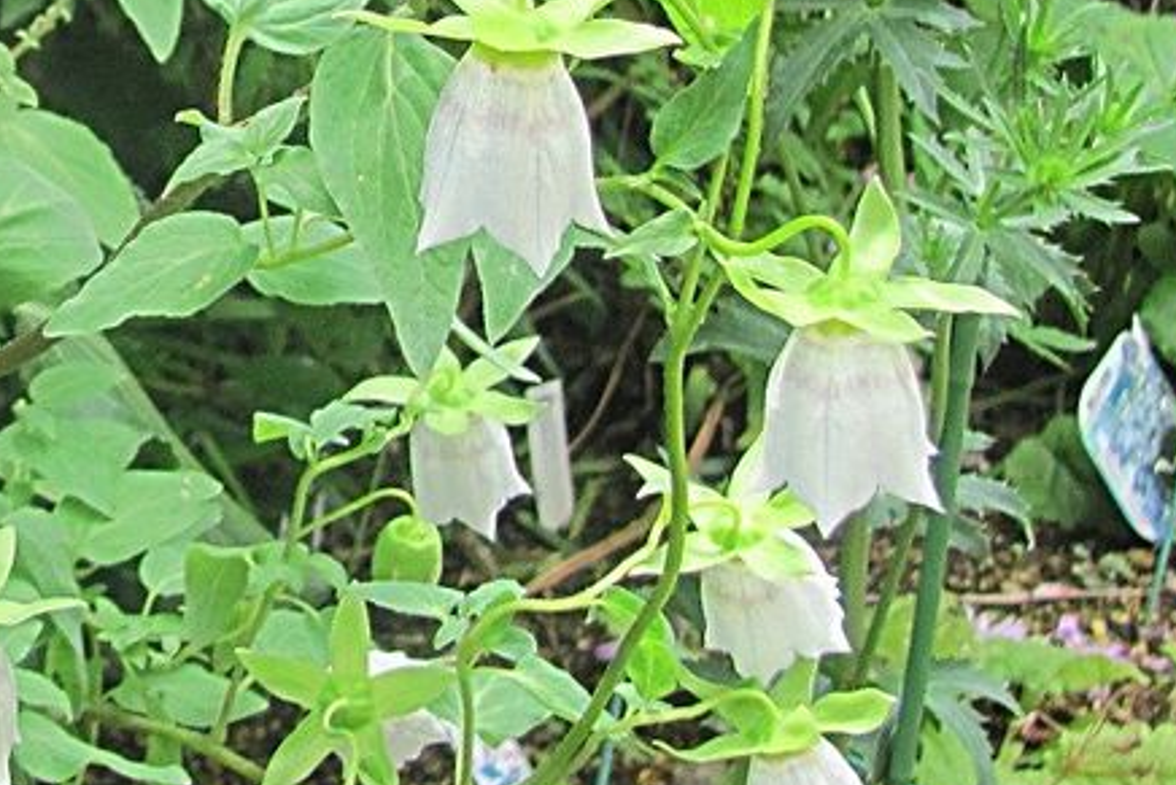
how big is the green calyx seen at (x=856, y=284) lengthwise
(Unit: mm)
45 mm

what is distance of the green calyx seen at (x=856, y=284) to the camera
(Unit: mm)
577 mm

